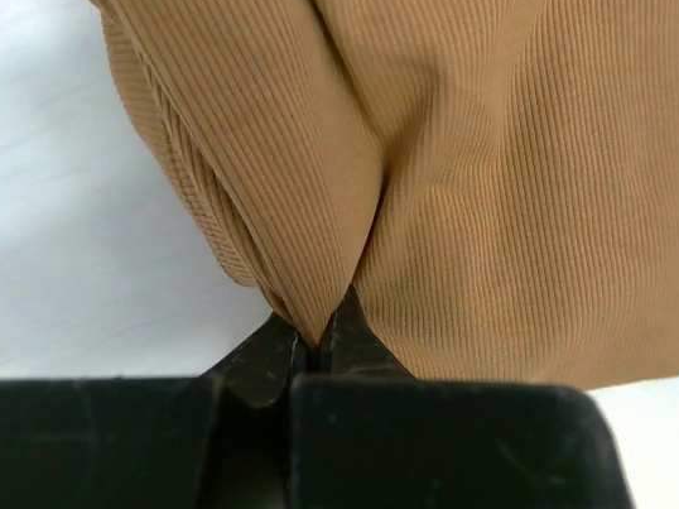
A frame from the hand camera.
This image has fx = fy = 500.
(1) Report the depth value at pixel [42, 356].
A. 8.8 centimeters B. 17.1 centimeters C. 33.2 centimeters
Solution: B.
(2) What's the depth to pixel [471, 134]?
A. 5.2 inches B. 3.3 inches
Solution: A.
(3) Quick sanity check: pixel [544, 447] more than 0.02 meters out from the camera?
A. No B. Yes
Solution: B.
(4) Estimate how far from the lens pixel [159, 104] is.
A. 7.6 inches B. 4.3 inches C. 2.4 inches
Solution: B.
